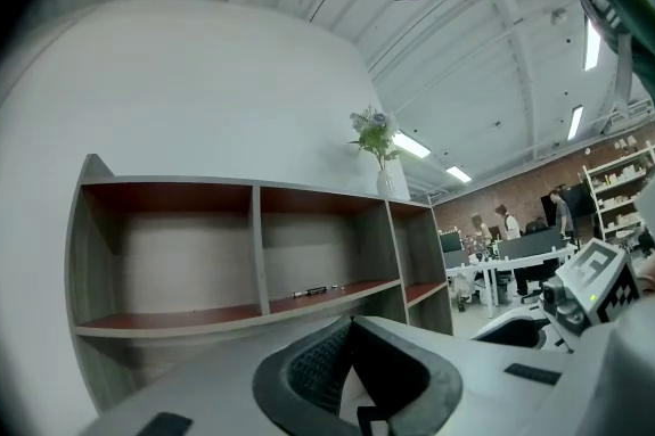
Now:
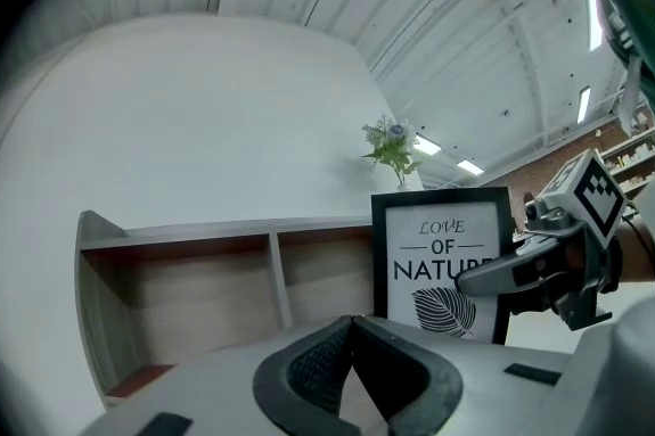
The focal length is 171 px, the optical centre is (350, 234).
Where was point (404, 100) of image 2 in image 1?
[398, 103]
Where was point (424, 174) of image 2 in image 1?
[413, 177]
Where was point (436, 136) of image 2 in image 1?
[428, 140]
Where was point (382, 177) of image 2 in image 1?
[365, 164]
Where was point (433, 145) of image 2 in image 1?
[423, 148]
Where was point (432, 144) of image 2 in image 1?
[422, 147]
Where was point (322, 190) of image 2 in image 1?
[308, 168]
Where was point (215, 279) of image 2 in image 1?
[199, 233]
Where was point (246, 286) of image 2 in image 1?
[227, 243]
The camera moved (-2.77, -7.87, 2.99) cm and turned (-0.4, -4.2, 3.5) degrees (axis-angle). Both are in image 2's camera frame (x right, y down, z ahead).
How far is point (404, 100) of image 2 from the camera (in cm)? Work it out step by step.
Match in image 1: (398, 103)
Lens distortion: too large to triangulate
Depth ≈ 182.0 cm
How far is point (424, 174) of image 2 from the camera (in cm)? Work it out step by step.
Match in image 1: (413, 177)
Lens distortion: small
With the camera's turn undone = (413, 177) rotated by (0.4, 4.2, -3.5) degrees = (424, 170)
Shift in y = 170 - 174 = -4 px, too small to triangulate
Depth ≈ 384.3 cm
